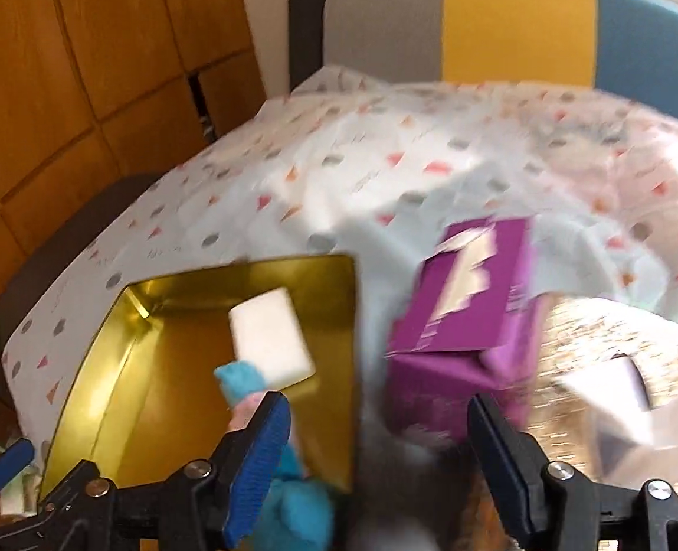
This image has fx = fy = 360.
For this image, determine the depth of point column 178, row 406. (in mm) Answer in JSON.
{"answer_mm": 297}
Is point column 281, row 381 nearer to the point the photo was taken from than point column 253, row 74? Answer in JSON.
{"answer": true}
How far does point column 385, row 342 lie from the point of view of this shot (mm)? Answer in JSON.
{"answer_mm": 310}
Which is the far one, point column 636, row 261 or point column 306, row 536? Answer in JSON.
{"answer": "point column 636, row 261"}
